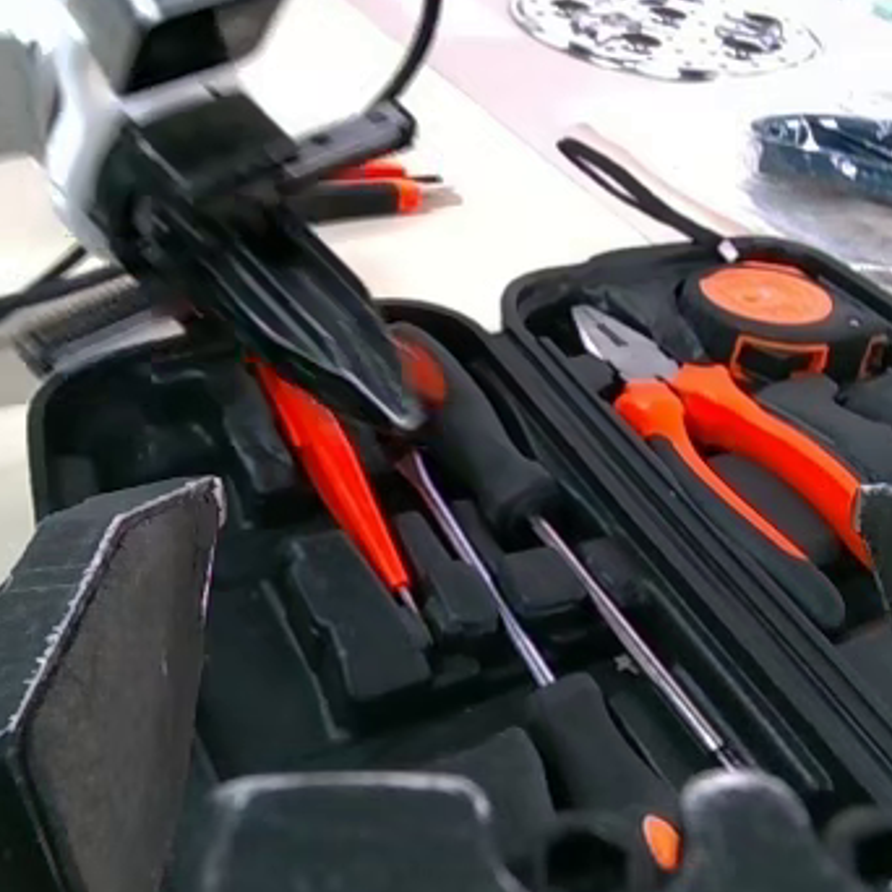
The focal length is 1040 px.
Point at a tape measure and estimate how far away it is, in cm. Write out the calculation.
Location: (778, 314)
Edge pixels: (686, 318), (881, 324)
Apparent size = √((881 - 686)² + (324 - 318)²) = 195 px
True size ≈ 6.6 cm
Depth = focal length × true size / apparent size = 1040 × 6.6 / 195 = 35.2 cm
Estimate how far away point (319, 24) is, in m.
0.654
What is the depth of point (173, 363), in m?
0.307
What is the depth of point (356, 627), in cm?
24.4
